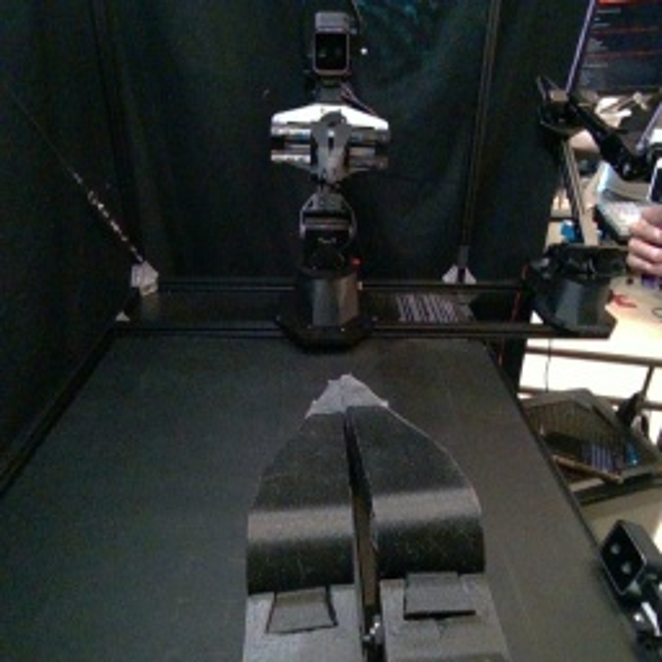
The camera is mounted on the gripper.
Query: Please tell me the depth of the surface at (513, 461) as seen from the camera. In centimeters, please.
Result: 57.6 centimeters
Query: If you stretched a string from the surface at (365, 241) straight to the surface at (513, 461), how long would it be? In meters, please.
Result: 0.542 meters
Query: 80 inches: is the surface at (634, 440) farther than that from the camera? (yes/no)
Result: No
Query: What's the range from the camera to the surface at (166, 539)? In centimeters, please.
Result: 47.3 centimeters
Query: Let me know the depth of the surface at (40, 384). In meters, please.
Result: 0.617 meters
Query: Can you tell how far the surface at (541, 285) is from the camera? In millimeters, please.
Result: 912 millimeters
